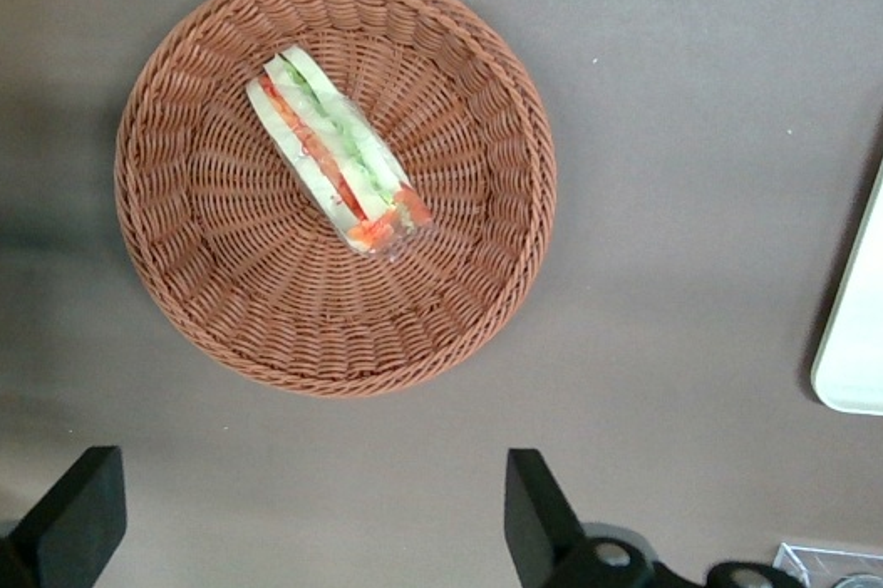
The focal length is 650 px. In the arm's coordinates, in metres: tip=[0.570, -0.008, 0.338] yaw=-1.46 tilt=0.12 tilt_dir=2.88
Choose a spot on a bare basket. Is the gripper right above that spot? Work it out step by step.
Bare basket: at (238, 258)
Where the gripper would land: (360, 238)
Error right in the image ≈ -0.099 m
Error up in the image ≈ -0.045 m
Image right, in the arm's axes = (cos(yaw), sin(yaw)) = (cos(-1.46), sin(-1.46)) = (0.111, -0.994)
Image up, in the arm's axes = (-sin(yaw), cos(yaw)) = (0.994, 0.111)
Move = error right × image right + error up × image up = -0.099 × (0.111, -0.994) + (-0.045) × (0.994, 0.111) = (-0.056, 0.093) m
Target = tip + move = (0.570, -0.008) + (-0.056, 0.093) = (0.514, 0.085) m
Distance to move = √((-0.056)² + 0.093²) = 0.109 m
Lined up (within 0.02 m)? 0.109 ≥ 0.02, so no
